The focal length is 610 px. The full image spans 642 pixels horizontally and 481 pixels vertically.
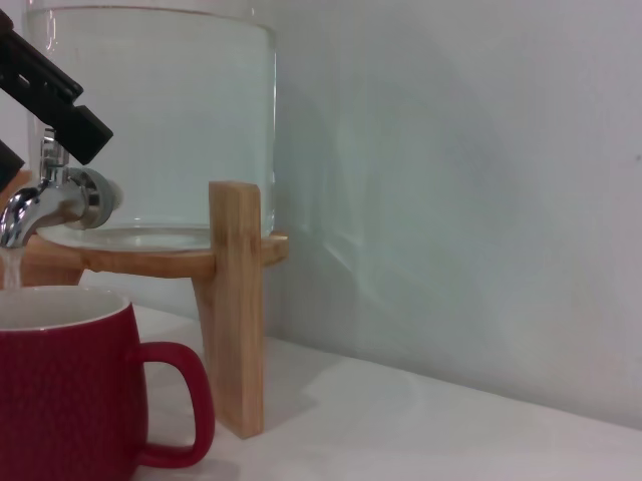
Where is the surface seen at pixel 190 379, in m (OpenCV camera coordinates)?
(-0.064, 0.063, 0.282)

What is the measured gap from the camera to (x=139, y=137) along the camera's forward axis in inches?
13.14

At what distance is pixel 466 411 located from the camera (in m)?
0.398

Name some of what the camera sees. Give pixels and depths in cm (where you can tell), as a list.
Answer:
- faucet (52,196): 30.9 cm
- cup (63,392): 25.7 cm
- clear water jar (150,119)

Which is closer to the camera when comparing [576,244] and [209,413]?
[209,413]

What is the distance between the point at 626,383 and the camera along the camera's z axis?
380 millimetres

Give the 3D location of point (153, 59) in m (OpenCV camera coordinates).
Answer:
(-0.094, -0.100, 0.331)

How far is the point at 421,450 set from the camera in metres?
0.345

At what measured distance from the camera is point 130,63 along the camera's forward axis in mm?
330

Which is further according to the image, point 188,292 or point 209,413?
point 188,292

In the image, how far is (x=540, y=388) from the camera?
1.352ft

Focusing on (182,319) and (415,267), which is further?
(182,319)

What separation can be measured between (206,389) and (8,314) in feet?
0.352

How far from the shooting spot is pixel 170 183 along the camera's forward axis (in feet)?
1.127

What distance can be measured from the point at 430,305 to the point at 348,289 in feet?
0.235

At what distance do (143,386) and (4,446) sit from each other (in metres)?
0.067

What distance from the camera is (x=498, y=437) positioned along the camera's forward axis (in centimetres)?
36.4

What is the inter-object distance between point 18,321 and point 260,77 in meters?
0.188
